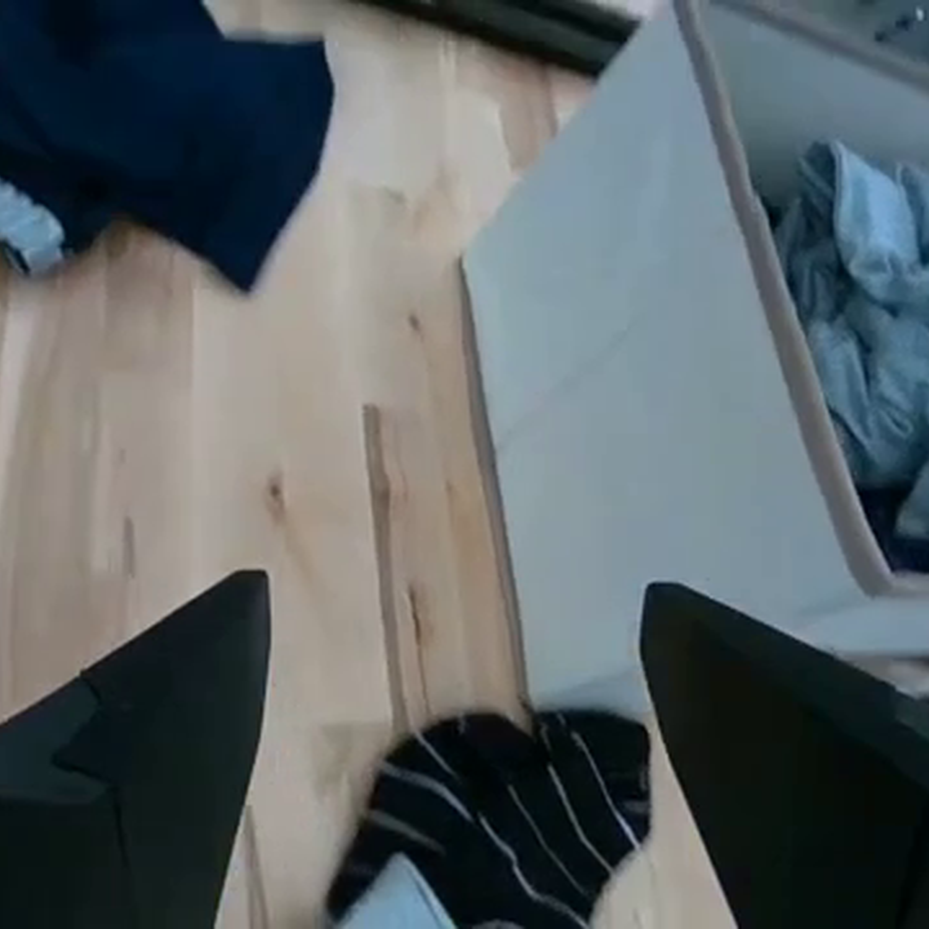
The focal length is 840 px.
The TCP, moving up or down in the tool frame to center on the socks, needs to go 21.6 cm down.
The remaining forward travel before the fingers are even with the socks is 19.5 cm.
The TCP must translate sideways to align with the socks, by 5.1 cm right.
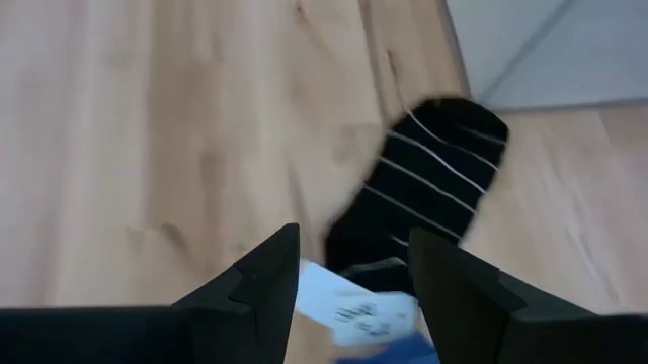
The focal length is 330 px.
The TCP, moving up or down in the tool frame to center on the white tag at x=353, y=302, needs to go 7.6 cm down.
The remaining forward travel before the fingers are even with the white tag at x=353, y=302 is 5.8 cm.
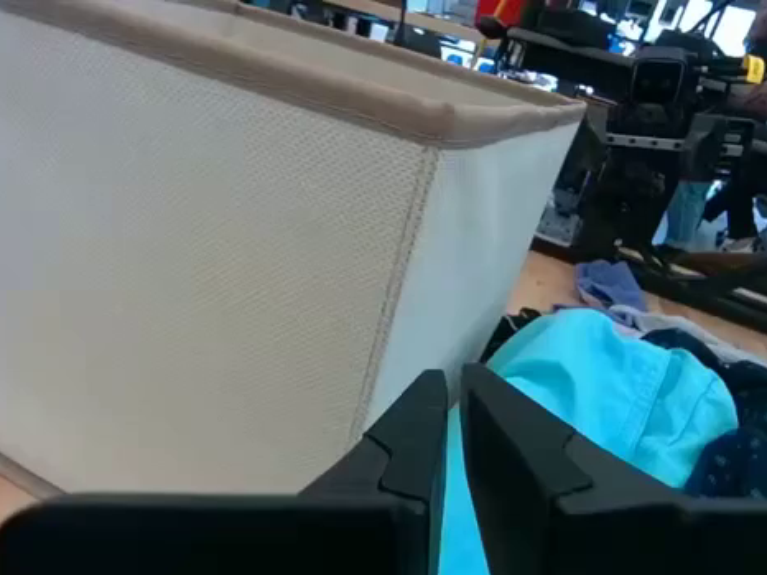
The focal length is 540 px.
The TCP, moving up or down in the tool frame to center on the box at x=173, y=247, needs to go 1.6 cm up.
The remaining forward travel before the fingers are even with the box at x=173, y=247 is 5.9 cm.
